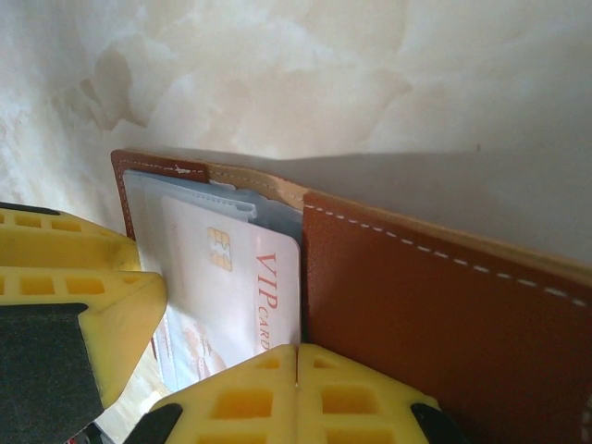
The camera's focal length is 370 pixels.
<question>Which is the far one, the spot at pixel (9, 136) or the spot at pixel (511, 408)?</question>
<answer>spot at pixel (9, 136)</answer>
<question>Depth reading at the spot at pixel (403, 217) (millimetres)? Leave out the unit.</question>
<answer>74</answer>
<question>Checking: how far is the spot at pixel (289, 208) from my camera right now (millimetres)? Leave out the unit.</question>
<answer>88</answer>
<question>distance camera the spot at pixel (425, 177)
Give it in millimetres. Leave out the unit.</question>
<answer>72</answer>
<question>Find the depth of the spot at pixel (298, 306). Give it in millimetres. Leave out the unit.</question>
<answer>85</answer>
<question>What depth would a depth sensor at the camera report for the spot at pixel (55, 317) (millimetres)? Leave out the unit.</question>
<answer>90</answer>
